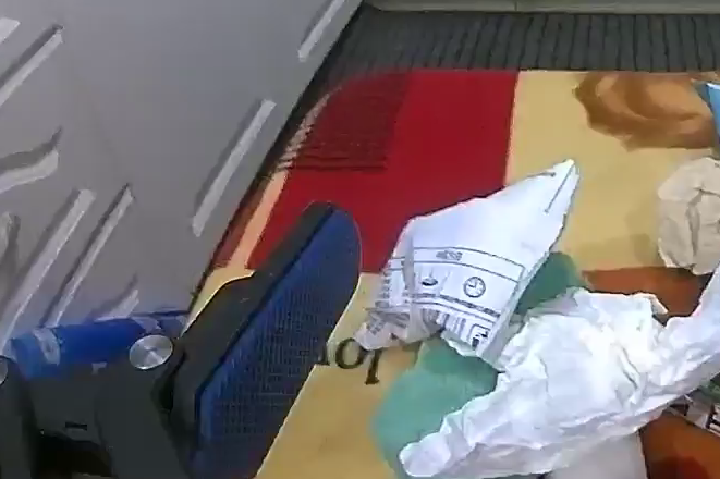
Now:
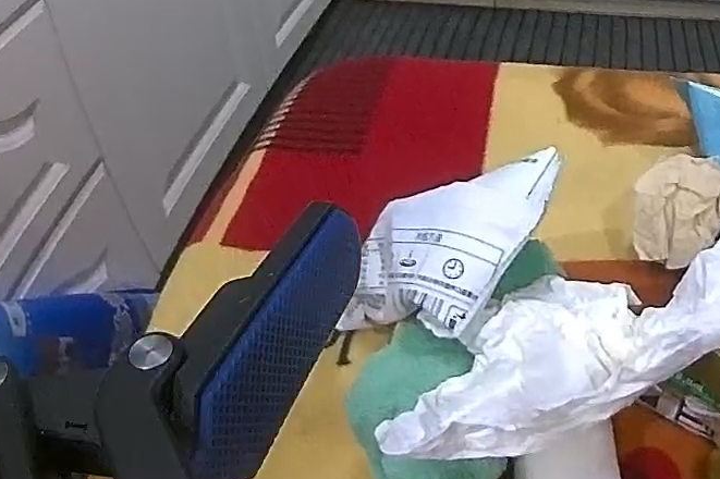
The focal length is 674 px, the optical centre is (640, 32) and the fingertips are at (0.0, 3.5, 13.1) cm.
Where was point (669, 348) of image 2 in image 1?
[694, 360]
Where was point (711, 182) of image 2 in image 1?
out of view
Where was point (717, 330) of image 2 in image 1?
out of view
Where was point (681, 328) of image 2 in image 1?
[706, 339]
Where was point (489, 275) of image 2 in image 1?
[511, 292]
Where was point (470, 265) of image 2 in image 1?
[491, 282]
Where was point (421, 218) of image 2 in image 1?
[442, 236]
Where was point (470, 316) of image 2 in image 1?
[492, 334]
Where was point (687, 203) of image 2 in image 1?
[712, 206]
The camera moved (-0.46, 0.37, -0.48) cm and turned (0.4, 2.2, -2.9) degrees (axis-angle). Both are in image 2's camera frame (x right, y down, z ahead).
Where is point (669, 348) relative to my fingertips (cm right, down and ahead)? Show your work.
Match in image 1: (694, 360)
Lens distortion: too large to triangulate
Estimated depth ~ 18.3 cm
Right of the camera ~ 0.9 cm
Down from the camera ~ 9.4 cm
From the fingertips = (right, down, depth) - fingertips = (0.9, 9.4, 18.3) - (0.0, 3.5, 13.1) = (0.9, 5.9, 5.2) cm
Between the fingers? no
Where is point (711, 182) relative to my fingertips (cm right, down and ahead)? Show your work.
Match in image 1: out of view, so can't triangulate
Estimated depth ~ 30.1 cm
Right of the camera ~ 3.3 cm
Down from the camera ~ 6.9 cm
From the fingertips = (right, down, depth) - fingertips = (3.3, 6.9, 30.1) - (0.0, 3.5, 13.1) = (3.3, 3.4, 17.0) cm
Between the fingers? no
